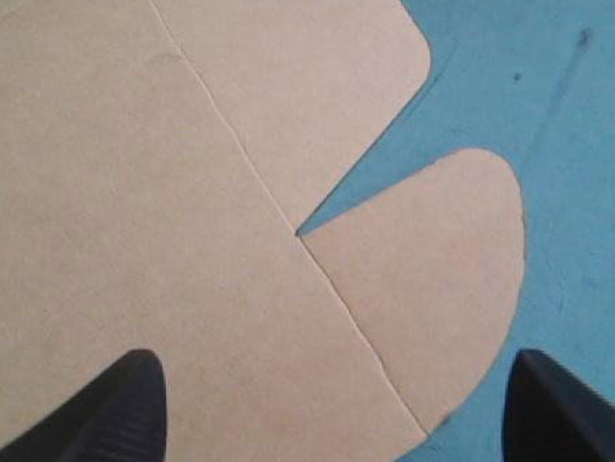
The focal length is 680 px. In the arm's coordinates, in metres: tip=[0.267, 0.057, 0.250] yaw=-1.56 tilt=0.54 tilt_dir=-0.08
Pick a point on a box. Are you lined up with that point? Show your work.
Box: pixel (94, 169)
Where the gripper would land: (303, 366)
Gap right in the picture ≈ -0.094 m
Gap up in the picture ≈ 0.083 m
Picture right, in the arm's axes = (cos(yaw), sin(yaw)) = (cos(-1.56), sin(-1.56)) = (0.011, -1.000)
Picture up, in the arm's axes = (-sin(yaw), cos(yaw)) = (1.000, 0.011)
Move = gap right × picture right + gap up × picture up = -0.094 × (0.011, -1.000) + 0.083 × (1.000, 0.011) = (0.082, 0.095) m
Target = tip + move = (0.267, 0.057) + (0.082, 0.095) = (0.349, 0.152) m
Length of the move = √(0.082² + 0.095²) = 0.125 m
Lined up (within 0.02 m)? 0.125 ≥ 0.02, so no
